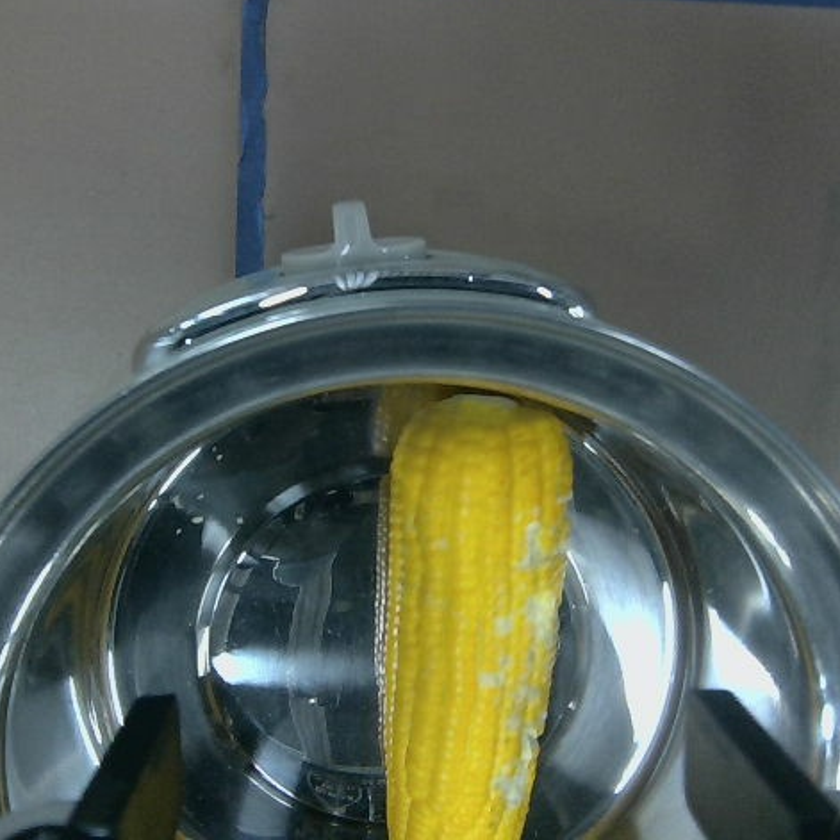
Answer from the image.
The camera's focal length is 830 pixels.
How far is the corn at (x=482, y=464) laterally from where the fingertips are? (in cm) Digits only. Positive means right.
1.9
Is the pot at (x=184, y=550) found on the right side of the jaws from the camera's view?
No
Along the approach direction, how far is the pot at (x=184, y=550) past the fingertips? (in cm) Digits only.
10.7
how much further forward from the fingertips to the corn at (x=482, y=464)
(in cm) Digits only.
6.3
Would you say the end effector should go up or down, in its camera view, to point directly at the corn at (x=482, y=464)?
up
